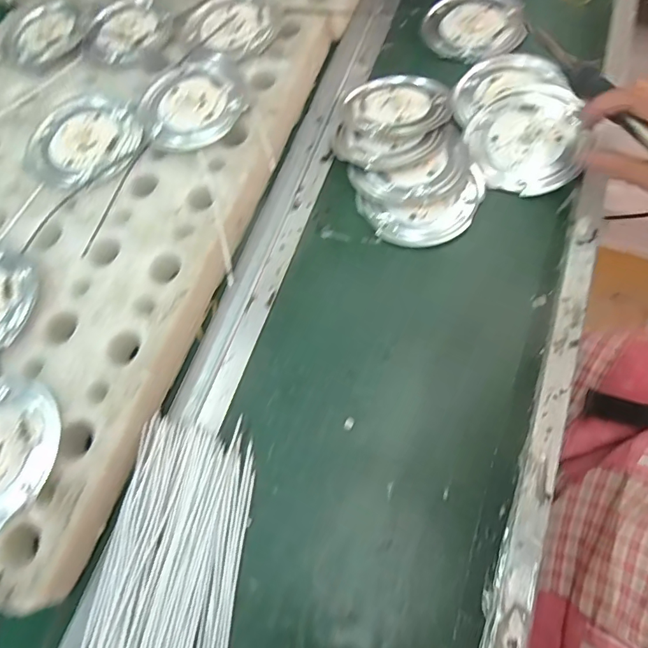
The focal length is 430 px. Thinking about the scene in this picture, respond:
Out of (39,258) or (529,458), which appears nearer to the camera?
(529,458)

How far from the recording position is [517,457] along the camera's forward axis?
29.1 cm

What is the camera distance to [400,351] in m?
0.33

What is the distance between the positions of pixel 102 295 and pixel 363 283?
20.7 centimetres

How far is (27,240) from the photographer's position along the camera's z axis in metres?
0.38

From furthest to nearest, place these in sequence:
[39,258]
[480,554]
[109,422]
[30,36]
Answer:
[30,36] → [39,258] → [109,422] → [480,554]

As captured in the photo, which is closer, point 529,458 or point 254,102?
point 529,458

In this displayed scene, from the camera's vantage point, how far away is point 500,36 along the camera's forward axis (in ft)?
1.37

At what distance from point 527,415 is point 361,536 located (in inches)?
5.57

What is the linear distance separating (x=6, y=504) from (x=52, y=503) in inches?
1.18

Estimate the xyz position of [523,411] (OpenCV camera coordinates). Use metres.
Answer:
(0.142, 0.062, 0.299)

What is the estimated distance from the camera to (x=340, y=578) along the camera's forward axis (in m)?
0.29

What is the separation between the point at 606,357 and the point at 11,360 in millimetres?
520

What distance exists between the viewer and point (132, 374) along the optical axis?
329 millimetres

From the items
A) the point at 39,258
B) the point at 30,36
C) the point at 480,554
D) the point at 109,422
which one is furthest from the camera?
the point at 30,36

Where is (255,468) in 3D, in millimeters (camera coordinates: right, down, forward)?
(-48, 104, 321)

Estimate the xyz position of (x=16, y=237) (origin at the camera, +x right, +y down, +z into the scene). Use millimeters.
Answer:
(-261, -74, 383)

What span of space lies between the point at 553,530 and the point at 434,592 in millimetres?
162

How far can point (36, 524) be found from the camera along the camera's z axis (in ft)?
0.97

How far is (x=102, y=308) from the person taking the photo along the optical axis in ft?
1.14

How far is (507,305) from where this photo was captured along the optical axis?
1.077ft

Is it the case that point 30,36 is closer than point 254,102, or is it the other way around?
point 254,102

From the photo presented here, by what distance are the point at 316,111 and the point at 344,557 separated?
39.4 cm
